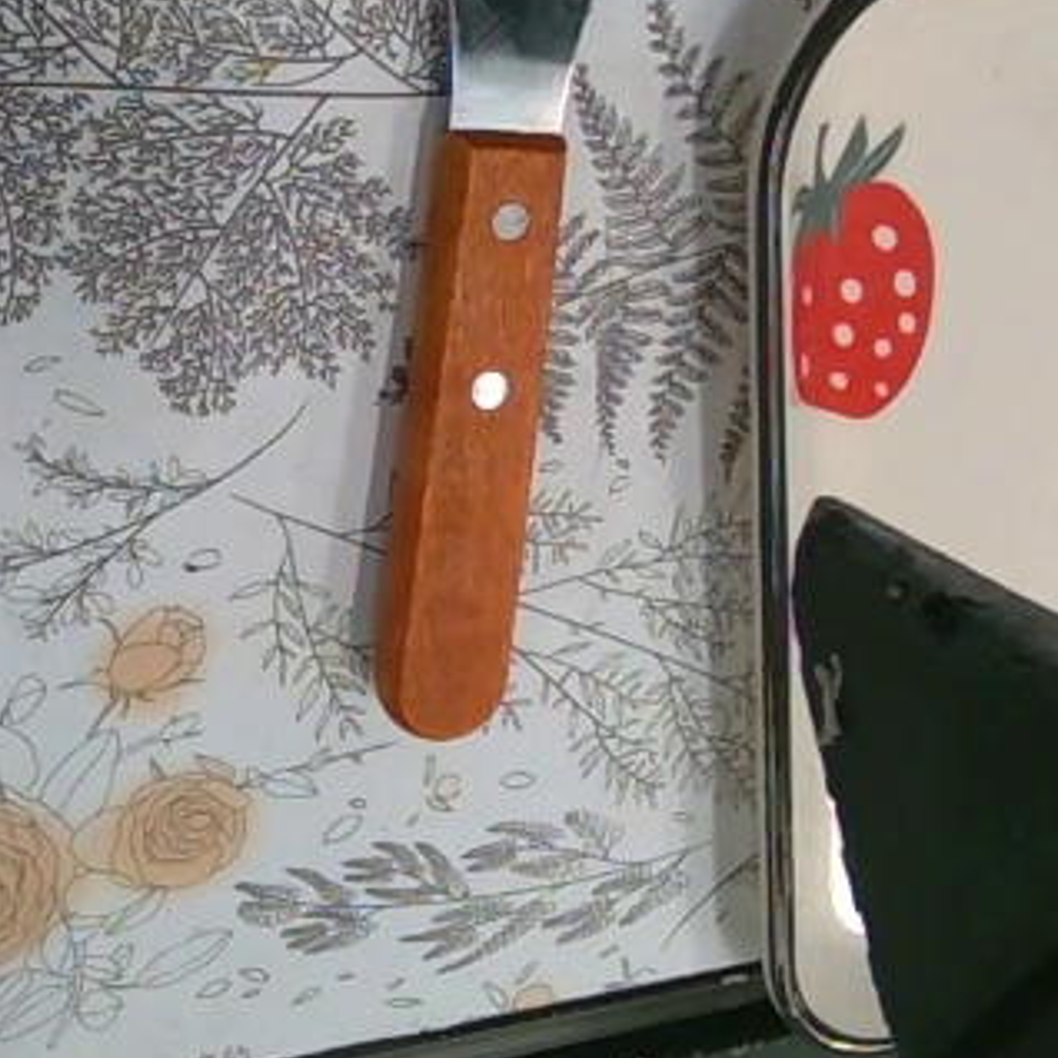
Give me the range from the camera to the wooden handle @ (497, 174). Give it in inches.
9.7

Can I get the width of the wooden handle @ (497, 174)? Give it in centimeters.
2.4

